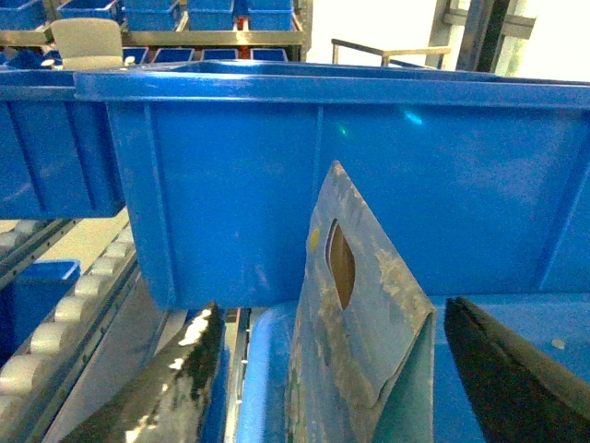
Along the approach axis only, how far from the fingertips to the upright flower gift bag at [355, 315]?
1.2 cm
